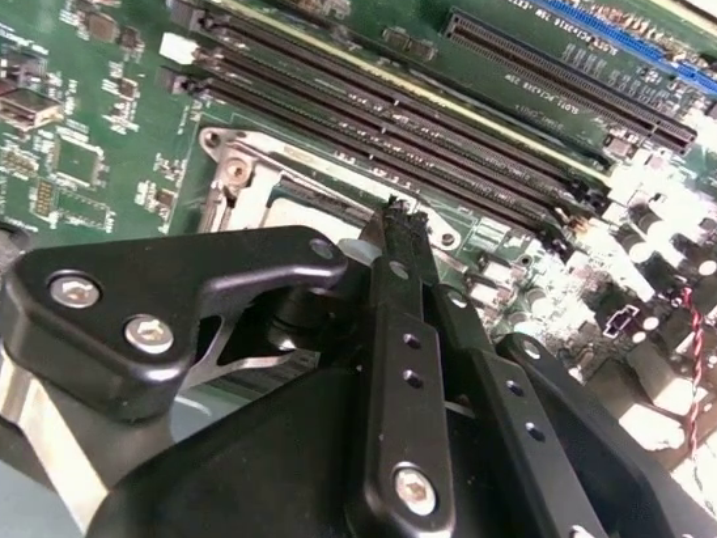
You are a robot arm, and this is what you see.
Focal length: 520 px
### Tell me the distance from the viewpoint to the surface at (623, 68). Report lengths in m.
0.167 m.

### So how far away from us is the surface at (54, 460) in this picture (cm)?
6.9 cm.

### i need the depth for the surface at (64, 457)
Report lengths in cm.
6.7 cm.

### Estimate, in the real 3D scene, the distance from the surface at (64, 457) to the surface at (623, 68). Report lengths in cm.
18.4 cm.

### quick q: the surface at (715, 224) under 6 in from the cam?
No.

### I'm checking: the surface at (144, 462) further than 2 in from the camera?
Yes.

